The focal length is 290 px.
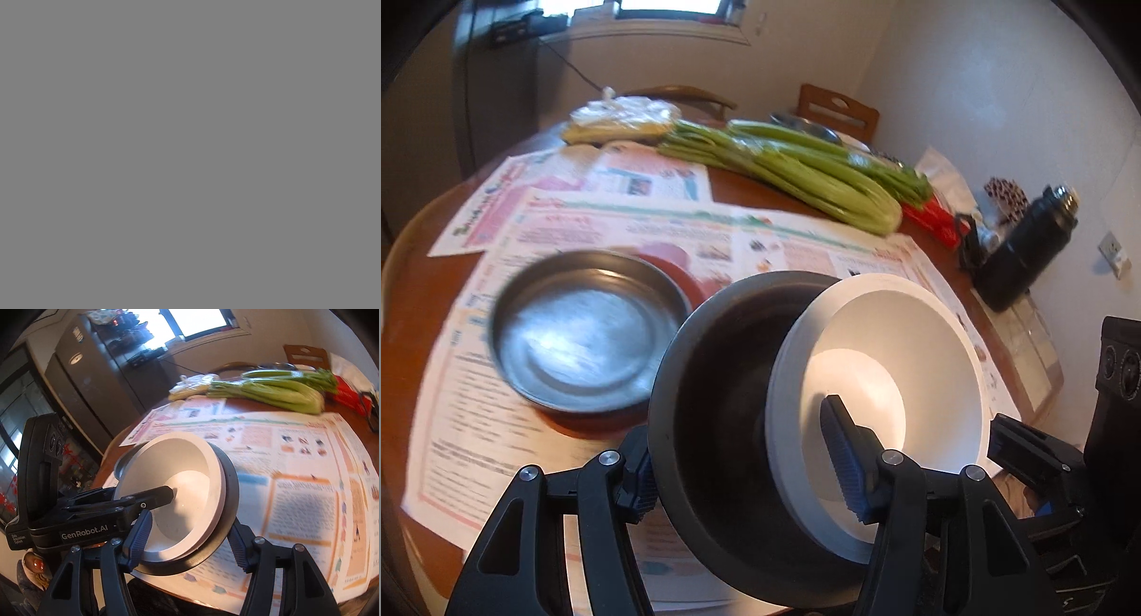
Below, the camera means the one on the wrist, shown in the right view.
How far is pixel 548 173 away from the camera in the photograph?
0.300 m

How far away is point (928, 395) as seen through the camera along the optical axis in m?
0.129

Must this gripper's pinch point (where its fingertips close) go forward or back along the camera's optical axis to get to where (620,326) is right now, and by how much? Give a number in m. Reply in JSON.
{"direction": "forward", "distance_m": 0.056}

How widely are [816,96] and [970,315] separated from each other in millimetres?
1112

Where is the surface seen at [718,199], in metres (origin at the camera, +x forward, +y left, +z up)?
(0.353, 0.049, 0.162)

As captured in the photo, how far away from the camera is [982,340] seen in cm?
35.1

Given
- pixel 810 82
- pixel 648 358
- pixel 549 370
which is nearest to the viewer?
pixel 549 370

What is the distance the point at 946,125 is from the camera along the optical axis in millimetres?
736

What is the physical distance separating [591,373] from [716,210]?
250 mm

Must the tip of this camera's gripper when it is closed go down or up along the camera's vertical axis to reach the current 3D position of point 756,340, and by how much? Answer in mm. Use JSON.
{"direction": "up", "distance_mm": 28}

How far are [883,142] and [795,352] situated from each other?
1417mm

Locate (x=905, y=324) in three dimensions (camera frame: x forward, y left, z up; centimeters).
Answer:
(12.4, -6.9, 0.0)

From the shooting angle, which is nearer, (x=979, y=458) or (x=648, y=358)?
(x=979, y=458)

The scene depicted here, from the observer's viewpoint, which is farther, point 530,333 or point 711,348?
point 530,333

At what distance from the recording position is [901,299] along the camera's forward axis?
114 millimetres

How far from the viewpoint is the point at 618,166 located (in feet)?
1.124

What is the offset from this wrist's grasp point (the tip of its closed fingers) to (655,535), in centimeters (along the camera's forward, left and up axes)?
(0.3, 5.9, -9.1)

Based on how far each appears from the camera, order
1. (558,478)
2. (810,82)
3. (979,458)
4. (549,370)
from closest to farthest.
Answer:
(558,478), (979,458), (549,370), (810,82)

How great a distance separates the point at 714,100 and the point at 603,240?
3.671 feet

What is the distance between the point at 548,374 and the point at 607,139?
1.408ft

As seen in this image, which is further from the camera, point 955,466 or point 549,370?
point 549,370

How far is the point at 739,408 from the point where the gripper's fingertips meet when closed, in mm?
10

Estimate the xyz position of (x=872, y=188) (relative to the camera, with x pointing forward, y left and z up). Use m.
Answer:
(0.376, -0.171, 0.201)

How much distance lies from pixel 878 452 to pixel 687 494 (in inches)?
2.38

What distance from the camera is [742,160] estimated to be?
1.271ft

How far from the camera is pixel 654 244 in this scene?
10.72 inches

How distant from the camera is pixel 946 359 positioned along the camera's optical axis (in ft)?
0.394
